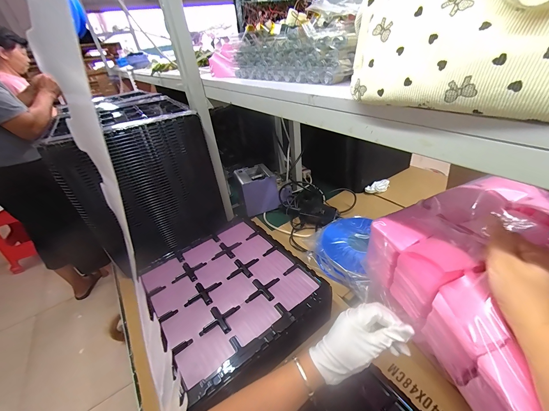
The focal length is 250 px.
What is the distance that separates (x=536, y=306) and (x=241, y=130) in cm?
122.7

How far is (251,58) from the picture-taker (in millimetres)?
509

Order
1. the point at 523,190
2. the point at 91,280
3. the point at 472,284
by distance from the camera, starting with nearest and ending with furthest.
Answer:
the point at 472,284 < the point at 523,190 < the point at 91,280

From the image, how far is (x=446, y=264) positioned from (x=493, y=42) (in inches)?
9.59

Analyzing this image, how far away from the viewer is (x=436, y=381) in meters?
0.439

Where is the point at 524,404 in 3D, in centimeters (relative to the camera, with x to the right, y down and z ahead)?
(25.0, 19.9, 24.6)

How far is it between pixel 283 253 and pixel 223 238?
6.91 inches

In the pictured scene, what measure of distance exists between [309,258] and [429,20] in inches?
23.14

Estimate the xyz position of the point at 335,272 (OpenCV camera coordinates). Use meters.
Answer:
(0.153, 0.167, 0.617)

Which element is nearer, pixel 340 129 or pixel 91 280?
pixel 340 129

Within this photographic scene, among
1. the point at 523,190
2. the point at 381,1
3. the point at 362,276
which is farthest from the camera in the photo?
the point at 362,276

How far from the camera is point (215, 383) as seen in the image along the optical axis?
1.306 ft

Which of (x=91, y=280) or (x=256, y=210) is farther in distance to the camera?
(x=91, y=280)

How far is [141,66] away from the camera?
1478mm

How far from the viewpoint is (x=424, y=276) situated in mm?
339

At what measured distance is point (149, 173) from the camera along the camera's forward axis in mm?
640

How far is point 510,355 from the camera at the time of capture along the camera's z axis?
26.9 centimetres

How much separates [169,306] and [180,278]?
2.96 inches

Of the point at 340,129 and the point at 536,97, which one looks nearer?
the point at 536,97

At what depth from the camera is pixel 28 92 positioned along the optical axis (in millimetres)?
1228

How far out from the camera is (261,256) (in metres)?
0.625

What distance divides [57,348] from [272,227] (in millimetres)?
1463

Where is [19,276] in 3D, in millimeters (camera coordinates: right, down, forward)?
(-1775, 496, 1718)
